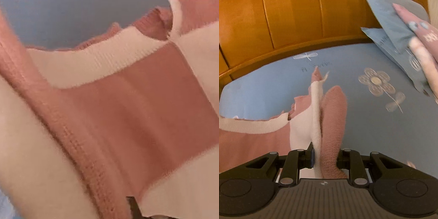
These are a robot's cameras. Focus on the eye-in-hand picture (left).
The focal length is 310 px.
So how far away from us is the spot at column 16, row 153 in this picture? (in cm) The camera is 8 centimetres from the spot at column 16, row 153.
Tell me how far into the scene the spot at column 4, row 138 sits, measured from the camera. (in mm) Depth: 81 millimetres.
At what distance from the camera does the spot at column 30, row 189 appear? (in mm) I'd estimate 81 millimetres.
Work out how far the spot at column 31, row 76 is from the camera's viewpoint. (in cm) Somewhere near 9 centimetres.
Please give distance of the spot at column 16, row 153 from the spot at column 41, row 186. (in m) 0.01 metres or so.
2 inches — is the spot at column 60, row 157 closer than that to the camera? No.
